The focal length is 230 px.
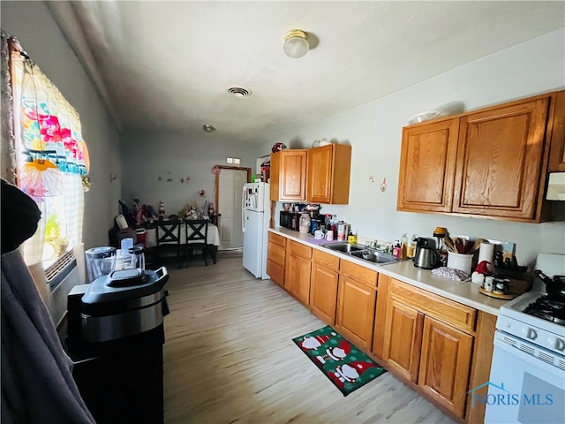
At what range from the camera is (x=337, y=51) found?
5.70ft

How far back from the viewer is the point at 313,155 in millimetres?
3174

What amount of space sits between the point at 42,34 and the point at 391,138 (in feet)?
9.03

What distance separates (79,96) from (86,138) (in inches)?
13.4

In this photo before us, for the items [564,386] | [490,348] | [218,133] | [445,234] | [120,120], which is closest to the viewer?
[564,386]

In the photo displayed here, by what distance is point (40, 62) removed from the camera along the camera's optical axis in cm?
123

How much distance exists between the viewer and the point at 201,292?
3.27 meters

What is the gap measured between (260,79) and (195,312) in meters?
2.66

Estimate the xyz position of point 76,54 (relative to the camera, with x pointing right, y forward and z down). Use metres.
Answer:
(-1.58, 1.77, -1.21)

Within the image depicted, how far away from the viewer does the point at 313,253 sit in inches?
109

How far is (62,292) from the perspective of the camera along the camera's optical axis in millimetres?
1420

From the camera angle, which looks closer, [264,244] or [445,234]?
[445,234]

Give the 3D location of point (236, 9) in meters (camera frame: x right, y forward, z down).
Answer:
(-0.27, 1.37, -1.20)

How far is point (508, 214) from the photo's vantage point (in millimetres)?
1467

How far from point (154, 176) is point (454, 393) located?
5349mm

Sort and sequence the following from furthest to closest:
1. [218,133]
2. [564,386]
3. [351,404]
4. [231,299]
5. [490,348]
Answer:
1. [218,133]
2. [231,299]
3. [351,404]
4. [490,348]
5. [564,386]

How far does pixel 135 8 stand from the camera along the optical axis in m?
1.38

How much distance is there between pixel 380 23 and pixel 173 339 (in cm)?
305

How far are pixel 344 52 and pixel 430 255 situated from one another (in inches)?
69.2

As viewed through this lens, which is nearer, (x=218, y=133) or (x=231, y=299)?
(x=231, y=299)

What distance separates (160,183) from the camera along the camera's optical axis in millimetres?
4844

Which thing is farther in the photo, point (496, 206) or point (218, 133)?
point (218, 133)

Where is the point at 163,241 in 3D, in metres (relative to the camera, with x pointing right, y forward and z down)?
(-2.13, 4.16, 0.53)
